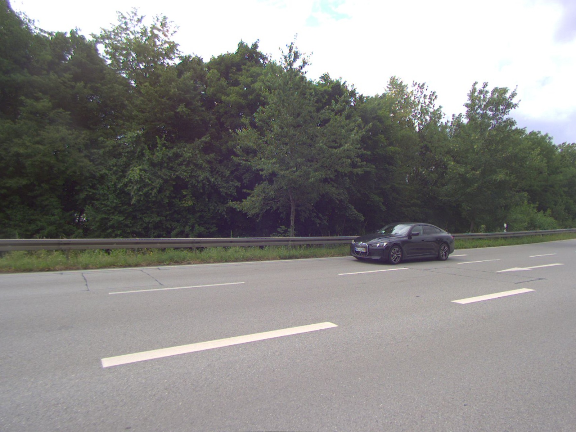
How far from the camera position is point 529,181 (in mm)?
42416

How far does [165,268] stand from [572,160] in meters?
61.7

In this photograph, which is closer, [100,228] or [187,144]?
[100,228]

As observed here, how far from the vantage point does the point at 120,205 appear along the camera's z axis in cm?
1932

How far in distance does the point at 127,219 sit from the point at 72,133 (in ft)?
19.6

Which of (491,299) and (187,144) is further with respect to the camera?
(187,144)

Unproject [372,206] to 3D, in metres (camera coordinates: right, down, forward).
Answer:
(6.57, -0.75, 27.79)

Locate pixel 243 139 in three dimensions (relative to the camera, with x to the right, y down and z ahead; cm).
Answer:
(-213, -348, 1679)

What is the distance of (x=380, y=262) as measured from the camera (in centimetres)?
1202

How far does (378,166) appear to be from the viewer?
25146 millimetres

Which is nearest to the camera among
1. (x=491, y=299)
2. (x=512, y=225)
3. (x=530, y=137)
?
(x=491, y=299)

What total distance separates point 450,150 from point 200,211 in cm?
2399

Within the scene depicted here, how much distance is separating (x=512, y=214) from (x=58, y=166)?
31150 millimetres

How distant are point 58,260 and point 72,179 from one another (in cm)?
1533

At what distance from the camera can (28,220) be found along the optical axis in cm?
1804

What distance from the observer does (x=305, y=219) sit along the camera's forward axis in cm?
2651

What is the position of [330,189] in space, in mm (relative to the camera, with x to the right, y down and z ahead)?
(2171, -1340, 18428)

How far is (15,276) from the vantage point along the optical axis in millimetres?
8136

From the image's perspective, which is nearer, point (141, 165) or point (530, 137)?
point (141, 165)

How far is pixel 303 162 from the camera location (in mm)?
17119

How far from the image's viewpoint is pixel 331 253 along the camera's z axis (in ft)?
47.5

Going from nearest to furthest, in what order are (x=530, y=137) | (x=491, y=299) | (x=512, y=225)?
(x=491, y=299) → (x=512, y=225) → (x=530, y=137)

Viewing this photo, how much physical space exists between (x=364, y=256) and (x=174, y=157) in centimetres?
1264
